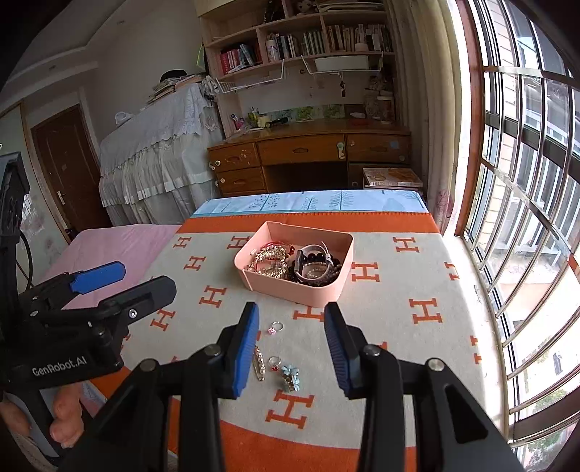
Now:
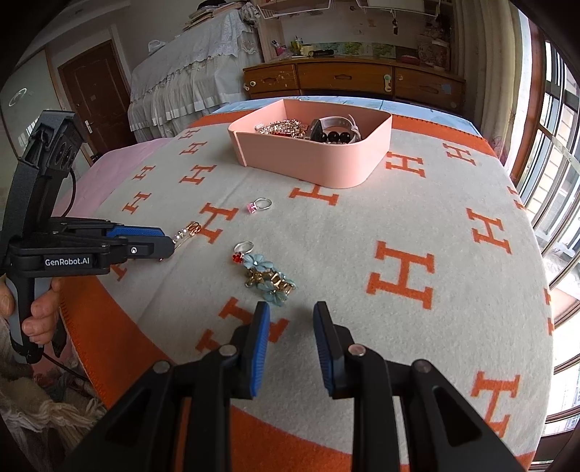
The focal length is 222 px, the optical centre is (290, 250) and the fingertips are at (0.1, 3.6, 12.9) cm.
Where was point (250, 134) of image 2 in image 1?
[256, 275]
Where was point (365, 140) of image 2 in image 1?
[338, 276]
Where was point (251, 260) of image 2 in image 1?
[286, 369]
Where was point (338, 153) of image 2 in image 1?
[321, 289]
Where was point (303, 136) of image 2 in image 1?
[291, 260]
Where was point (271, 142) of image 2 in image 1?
[273, 281]
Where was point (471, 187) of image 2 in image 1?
[414, 278]
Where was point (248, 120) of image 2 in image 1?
[245, 250]
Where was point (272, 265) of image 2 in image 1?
[298, 369]
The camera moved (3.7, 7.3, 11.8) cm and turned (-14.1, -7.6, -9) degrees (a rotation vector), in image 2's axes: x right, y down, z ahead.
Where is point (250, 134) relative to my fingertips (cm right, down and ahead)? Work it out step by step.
Same point in image 1: (256, 275)
Lens distortion: too large to triangulate
Depth ≈ 21.1 cm
Right of the camera ≈ -4.3 cm
Down from the camera ≈ -12.3 cm
Offset = (right, down, depth) − fingertips = (-4.3, -12.3, 21.1) − (0.1, 3.6, 12.9) = (-4.4, -15.9, 8.2) cm
Between the fingers? no
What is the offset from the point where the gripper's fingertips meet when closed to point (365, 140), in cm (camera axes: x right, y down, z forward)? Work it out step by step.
Same point in image 1: (338, 276)
Lens distortion: too large to triangulate
Depth ≈ 16.6 cm
Right of the camera ≈ 6.4 cm
Down from the camera ≈ -9.4 cm
Offset = (right, down, depth) − fingertips = (6.4, -9.4, 16.6) − (0.1, 3.6, 12.9) = (6.3, -13.0, 3.7) cm
Between the fingers? no
